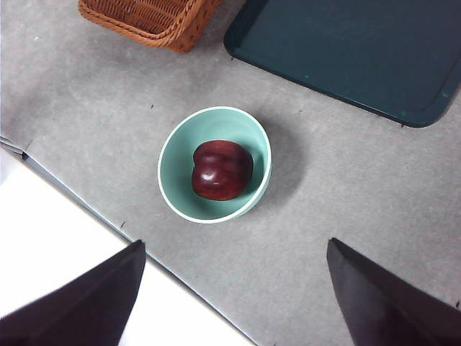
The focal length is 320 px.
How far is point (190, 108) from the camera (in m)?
0.41
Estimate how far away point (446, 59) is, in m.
0.32
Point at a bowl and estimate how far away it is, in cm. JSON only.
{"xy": [173, 180], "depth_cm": 34.7}
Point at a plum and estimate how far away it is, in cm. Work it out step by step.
Position in the image: (221, 169)
Endpoints: (193, 168), (252, 172)
Apparent size = sqrt((252 - 193)^2 + (172 - 168)^2) = 59 px
Real size ≈ 6.0 cm
Distance from the camera = focal length * real size / apparent size = 320 * 6.0 / 59 = 32.5 cm
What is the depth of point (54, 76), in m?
0.51
